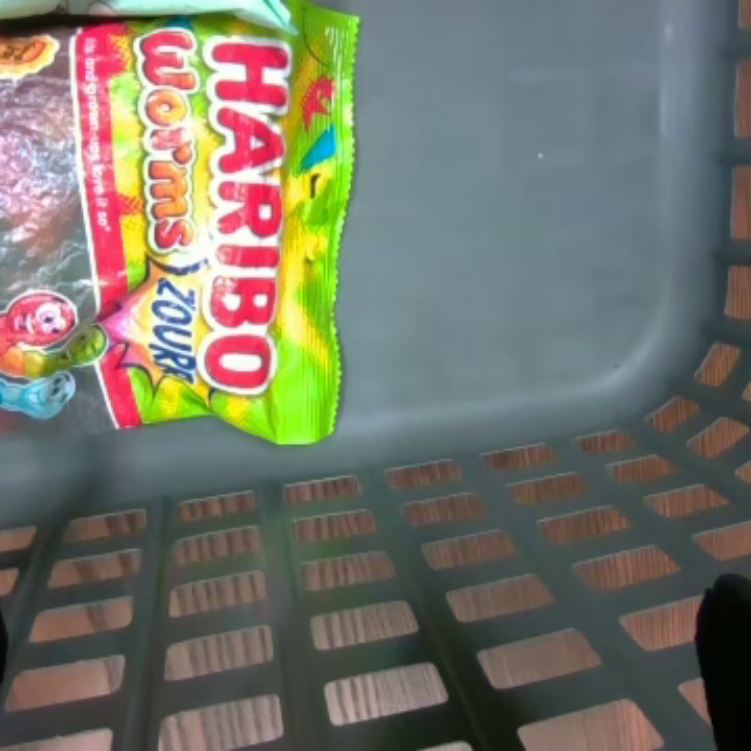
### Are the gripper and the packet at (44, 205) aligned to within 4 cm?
No

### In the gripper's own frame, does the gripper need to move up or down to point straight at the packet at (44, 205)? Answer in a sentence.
For pointing at the packet at (44, 205), the required vertical shift in the gripper's frame is up.

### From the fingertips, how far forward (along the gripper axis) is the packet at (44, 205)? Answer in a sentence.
In the pointing direction, the distance still to close between the jaws and the packet at (44, 205) is 12.2 cm.

